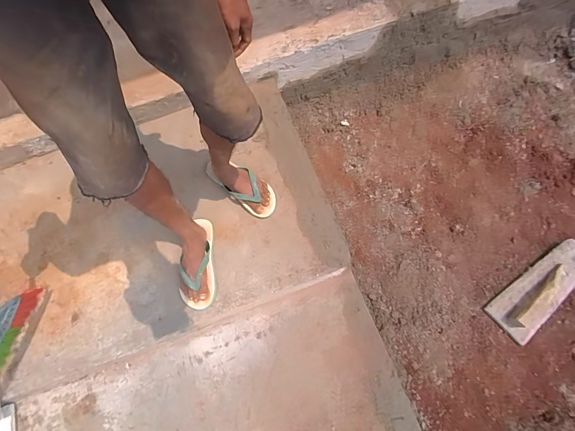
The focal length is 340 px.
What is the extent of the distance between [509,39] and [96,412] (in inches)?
88.53

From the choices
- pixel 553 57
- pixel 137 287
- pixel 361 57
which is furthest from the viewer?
pixel 553 57

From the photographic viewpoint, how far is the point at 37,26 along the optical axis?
1.356 feet

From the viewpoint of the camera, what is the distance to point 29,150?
45.37 inches

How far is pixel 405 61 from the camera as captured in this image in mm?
1485

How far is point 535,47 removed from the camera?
164.7cm

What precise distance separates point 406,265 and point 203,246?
2.449 ft

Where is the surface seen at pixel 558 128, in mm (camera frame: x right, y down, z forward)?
(1166, -374, 1465)

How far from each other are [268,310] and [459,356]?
69.1 cm

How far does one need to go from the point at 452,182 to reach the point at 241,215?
2.917 ft

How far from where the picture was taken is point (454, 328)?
120.1 centimetres

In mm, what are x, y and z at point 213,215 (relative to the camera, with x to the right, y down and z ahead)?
(-245, -1, 1103)

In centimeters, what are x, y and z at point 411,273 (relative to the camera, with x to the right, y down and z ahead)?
(45.7, 21.3, 124.7)

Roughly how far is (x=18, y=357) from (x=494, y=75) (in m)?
2.153

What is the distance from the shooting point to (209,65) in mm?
571

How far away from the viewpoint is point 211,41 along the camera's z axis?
0.549 m

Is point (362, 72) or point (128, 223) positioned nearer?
point (128, 223)

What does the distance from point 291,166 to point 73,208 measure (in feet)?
2.493

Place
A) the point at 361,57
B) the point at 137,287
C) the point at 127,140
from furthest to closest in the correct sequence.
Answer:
the point at 361,57 > the point at 137,287 > the point at 127,140

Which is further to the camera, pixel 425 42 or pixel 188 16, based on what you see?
pixel 425 42

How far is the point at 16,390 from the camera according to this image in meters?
0.959

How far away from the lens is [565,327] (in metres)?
1.196

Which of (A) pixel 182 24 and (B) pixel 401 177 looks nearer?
(A) pixel 182 24
